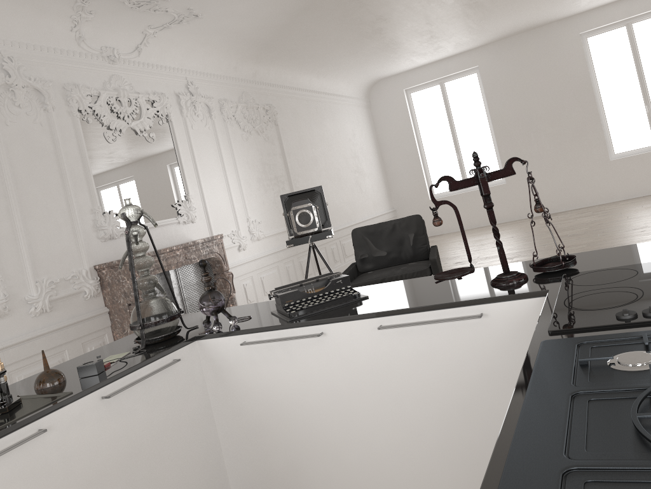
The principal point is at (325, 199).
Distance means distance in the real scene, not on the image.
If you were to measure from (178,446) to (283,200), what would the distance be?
14.5ft

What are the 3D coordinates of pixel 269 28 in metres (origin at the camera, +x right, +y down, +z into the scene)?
(-0.77, -2.34, 7.70)

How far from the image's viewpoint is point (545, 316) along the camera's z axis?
1487 mm

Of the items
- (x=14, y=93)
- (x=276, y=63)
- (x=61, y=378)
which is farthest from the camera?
(x=276, y=63)

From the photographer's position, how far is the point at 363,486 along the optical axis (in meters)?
2.13

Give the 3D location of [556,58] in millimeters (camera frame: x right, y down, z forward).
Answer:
(4732, -2887, 11508)

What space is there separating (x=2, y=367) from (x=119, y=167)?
4416 mm

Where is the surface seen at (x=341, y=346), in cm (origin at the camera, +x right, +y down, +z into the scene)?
(6, 55, 211)

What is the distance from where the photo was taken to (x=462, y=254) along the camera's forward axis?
9.06 metres

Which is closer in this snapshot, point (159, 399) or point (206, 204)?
point (159, 399)

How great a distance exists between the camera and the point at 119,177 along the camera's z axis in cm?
610

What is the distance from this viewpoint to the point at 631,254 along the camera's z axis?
1.99m

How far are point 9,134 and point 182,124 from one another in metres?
2.39

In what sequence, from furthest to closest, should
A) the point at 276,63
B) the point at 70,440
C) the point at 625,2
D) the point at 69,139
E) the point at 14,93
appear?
the point at 625,2 → the point at 276,63 → the point at 69,139 → the point at 14,93 → the point at 70,440

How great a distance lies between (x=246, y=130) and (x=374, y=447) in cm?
679

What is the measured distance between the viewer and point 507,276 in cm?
199

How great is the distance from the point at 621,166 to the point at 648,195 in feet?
2.46

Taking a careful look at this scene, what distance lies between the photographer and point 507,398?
6.10 feet

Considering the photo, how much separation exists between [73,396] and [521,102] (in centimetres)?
1151

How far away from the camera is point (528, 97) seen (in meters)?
11.8

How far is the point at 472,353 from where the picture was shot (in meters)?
1.89

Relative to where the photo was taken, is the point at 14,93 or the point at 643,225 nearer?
the point at 14,93

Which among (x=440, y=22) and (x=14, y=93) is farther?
(x=440, y=22)
